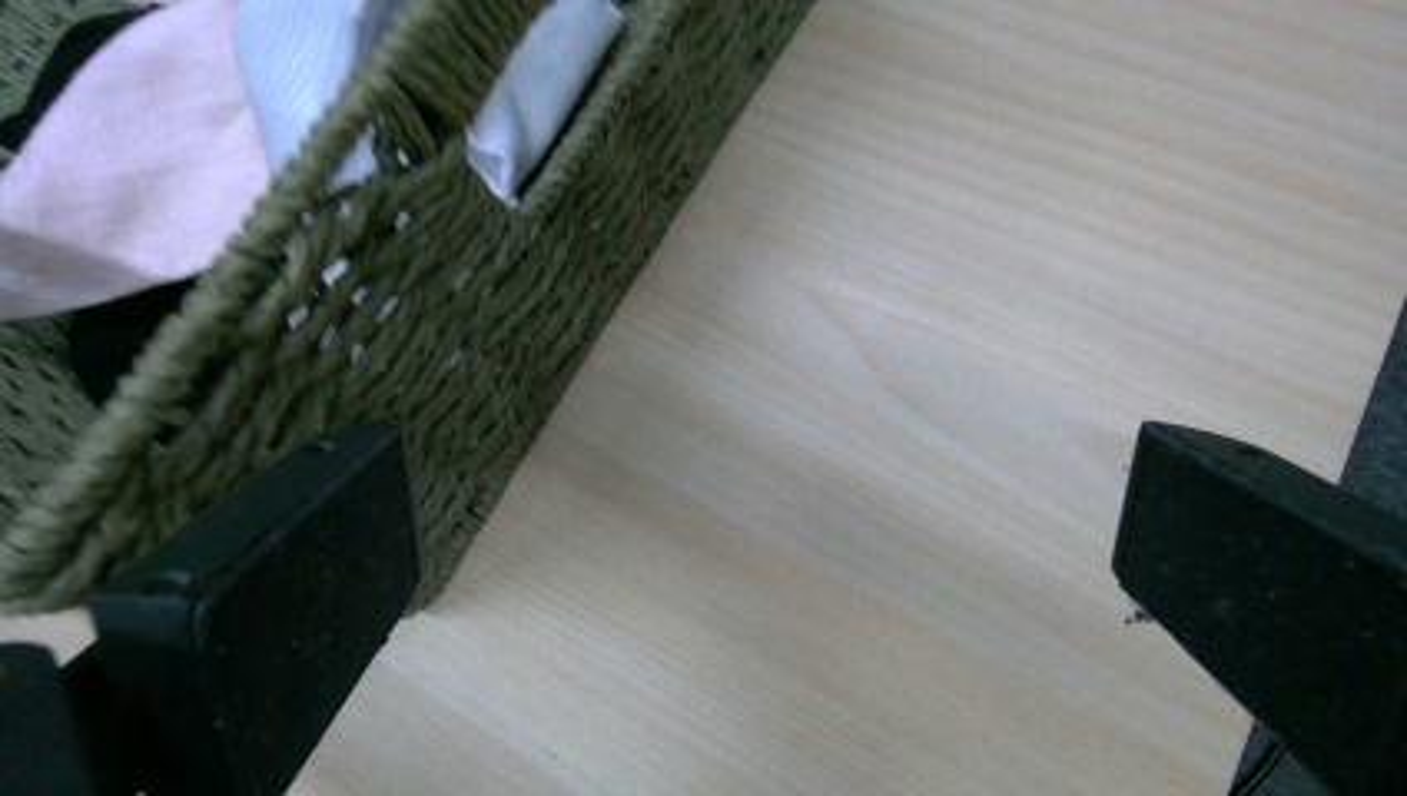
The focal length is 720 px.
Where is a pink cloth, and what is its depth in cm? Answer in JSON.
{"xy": [134, 180], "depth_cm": 21.3}
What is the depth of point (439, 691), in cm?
19.3
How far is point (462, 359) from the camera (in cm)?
15.6
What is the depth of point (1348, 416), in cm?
18.5
